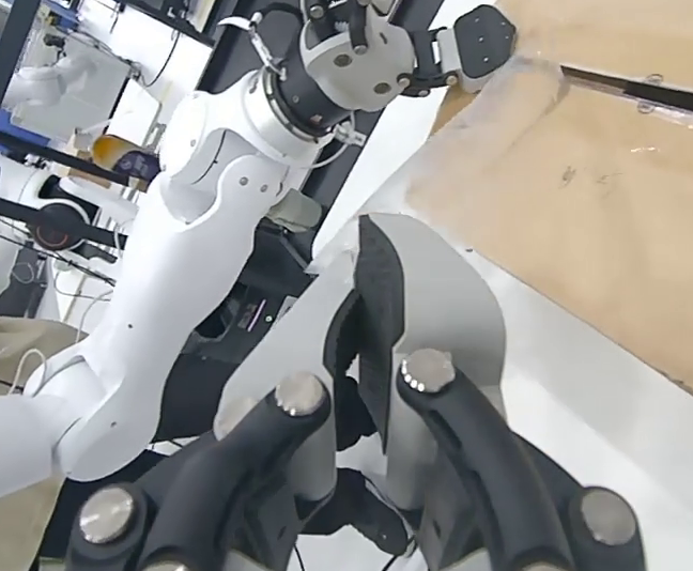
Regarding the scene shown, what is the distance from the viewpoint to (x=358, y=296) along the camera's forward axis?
10.9 centimetres

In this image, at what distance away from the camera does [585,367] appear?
43.0 cm

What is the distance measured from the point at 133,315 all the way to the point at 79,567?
0.418 m

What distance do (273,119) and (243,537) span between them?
0.322 meters

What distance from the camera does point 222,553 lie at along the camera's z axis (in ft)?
0.222

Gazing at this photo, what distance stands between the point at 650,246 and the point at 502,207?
100 mm

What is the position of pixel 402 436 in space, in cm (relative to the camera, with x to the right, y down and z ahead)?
(0.9, 2.5, 8.4)

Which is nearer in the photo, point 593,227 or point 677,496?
point 593,227

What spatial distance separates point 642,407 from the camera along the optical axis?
392mm

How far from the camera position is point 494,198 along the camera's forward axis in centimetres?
33.1

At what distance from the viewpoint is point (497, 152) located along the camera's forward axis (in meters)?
0.334

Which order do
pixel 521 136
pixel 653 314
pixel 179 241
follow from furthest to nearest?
pixel 179 241 > pixel 521 136 > pixel 653 314

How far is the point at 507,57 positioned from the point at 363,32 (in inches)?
4.08

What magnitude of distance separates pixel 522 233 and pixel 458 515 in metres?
0.258

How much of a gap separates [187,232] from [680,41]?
0.359 m

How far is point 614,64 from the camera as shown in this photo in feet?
0.888

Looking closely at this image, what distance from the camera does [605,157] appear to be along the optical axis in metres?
0.268

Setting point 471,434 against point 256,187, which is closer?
point 471,434

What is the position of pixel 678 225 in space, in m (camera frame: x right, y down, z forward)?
(0.158, -0.025, 0.234)

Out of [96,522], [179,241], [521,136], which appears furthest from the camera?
[179,241]

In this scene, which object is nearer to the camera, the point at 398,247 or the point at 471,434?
the point at 471,434

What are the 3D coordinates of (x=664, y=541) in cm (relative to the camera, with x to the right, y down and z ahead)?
(22.2, 18.3, 36.3)

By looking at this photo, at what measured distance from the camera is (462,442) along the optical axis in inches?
2.96
